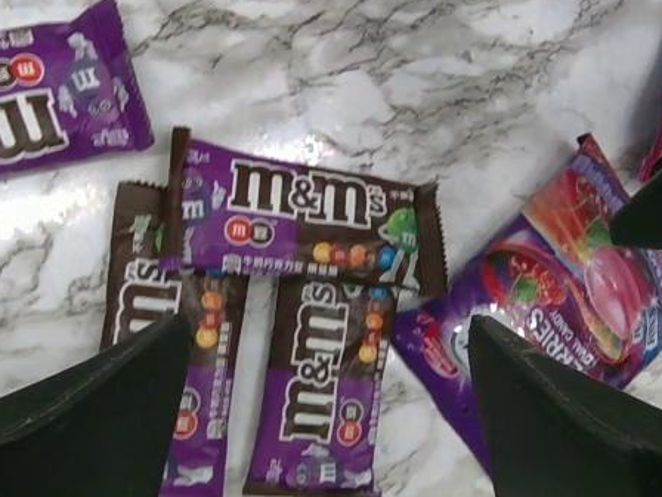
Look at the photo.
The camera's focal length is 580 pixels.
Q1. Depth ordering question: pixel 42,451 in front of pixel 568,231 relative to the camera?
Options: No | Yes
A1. Yes

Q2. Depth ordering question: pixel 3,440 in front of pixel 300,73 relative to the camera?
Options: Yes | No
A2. Yes

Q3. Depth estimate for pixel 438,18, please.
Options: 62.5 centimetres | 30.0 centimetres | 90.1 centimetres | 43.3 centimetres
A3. 30.0 centimetres

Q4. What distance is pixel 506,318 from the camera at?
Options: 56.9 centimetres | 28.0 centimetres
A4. 28.0 centimetres

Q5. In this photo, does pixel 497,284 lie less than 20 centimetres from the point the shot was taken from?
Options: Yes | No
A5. No

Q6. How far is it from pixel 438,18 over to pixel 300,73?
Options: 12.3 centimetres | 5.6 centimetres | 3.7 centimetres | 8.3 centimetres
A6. 8.3 centimetres

